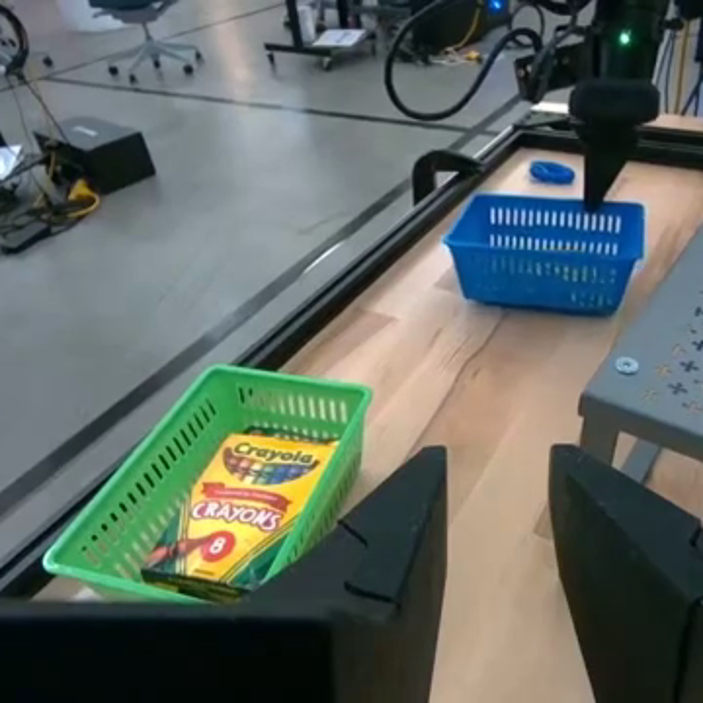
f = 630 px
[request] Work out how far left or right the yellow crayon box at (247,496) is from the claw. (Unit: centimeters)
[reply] It's 11.9 cm left.
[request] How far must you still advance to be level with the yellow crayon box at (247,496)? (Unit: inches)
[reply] Approximately 8.0 in.
